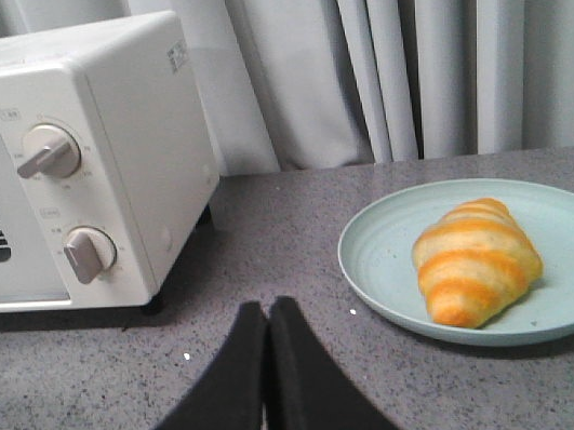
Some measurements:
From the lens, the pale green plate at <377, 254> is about 445 mm away.
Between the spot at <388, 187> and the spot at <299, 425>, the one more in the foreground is the spot at <299, 425>.
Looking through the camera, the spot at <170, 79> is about 446 mm away.
